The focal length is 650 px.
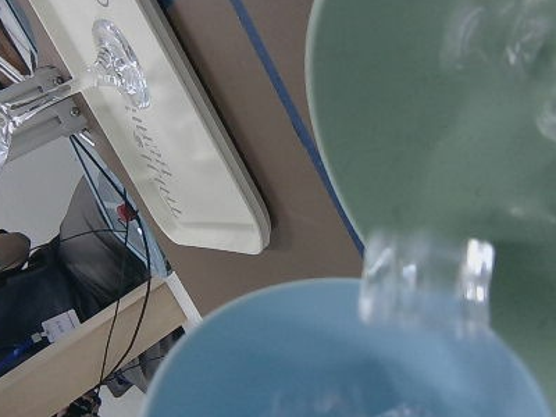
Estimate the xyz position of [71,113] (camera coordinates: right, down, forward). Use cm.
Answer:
(-20.1, -9.3, 63.2)

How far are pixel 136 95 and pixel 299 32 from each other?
23.3 cm

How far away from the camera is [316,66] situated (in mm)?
170

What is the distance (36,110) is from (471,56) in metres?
0.347

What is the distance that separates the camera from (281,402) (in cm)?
17.7

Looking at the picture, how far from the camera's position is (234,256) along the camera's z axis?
0.505 meters

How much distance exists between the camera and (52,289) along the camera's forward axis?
1619mm

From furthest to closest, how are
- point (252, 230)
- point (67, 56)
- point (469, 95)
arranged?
point (67, 56)
point (252, 230)
point (469, 95)

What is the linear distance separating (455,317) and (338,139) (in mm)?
60

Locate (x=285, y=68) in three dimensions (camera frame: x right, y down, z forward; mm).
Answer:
(4, -64, 296)

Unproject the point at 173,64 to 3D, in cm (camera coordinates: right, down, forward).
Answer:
(-6.0, -8.3, 37.0)

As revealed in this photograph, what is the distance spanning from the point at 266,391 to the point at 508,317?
74mm

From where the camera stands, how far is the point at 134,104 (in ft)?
1.619

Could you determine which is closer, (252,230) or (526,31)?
(526,31)

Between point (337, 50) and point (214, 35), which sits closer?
point (337, 50)

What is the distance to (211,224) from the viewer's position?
1.637ft

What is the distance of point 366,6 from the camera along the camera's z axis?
15.8 centimetres

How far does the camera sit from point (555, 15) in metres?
0.161

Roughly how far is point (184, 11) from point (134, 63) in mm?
107

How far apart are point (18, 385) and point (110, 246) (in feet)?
1.309

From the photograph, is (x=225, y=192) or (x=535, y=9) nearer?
(x=535, y=9)

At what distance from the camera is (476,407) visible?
0.516 feet

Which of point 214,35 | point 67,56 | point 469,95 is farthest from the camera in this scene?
point 67,56
